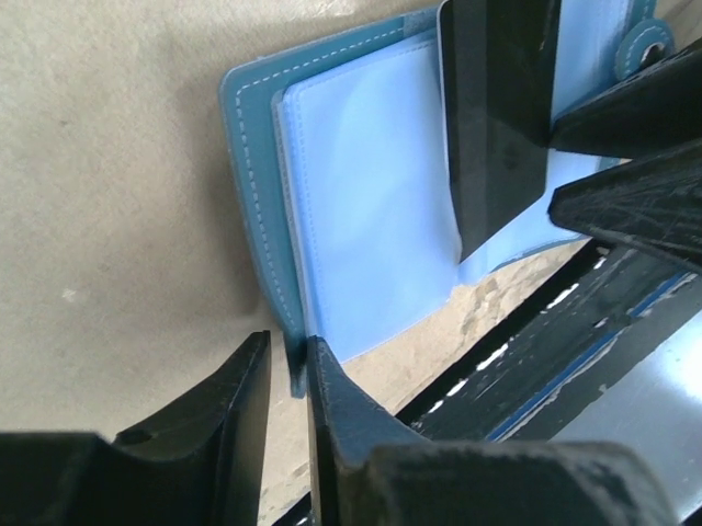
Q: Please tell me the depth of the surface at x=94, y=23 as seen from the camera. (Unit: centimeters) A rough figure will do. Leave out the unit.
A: 10
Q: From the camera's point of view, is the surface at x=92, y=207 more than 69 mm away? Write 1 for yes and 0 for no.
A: 1
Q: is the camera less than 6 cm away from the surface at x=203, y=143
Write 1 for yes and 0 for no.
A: 0
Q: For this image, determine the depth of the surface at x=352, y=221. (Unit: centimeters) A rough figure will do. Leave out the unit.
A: 13
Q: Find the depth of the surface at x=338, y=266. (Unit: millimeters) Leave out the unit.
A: 136
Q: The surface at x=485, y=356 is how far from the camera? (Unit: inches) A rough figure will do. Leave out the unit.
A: 9
